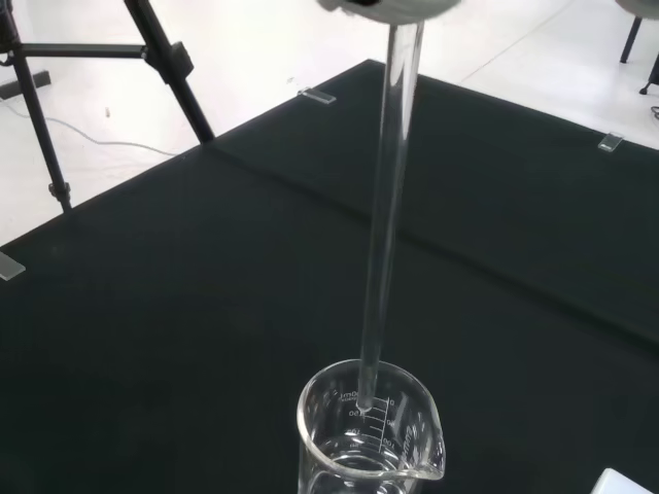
So how far away from us is the spot at (x=285, y=213) in this picture, in centimeters?

59.3 cm

Say how far the spot at (x=68, y=62) is from the spot at (x=101, y=351). Use centimeters.

273.8 cm

What is the distance between the camera and the spot at (x=68, y=62), in centimeters?

282.6 cm

whats closer to the camera the spot at (x=486, y=160) or the spot at (x=451, y=220)

the spot at (x=451, y=220)

Tell me if the spot at (x=101, y=351) is beyond 30 cm from the camera. Yes or no?

yes

What's the distance from my viewpoint to the spot at (x=299, y=203), in centimeters?

60.9 cm

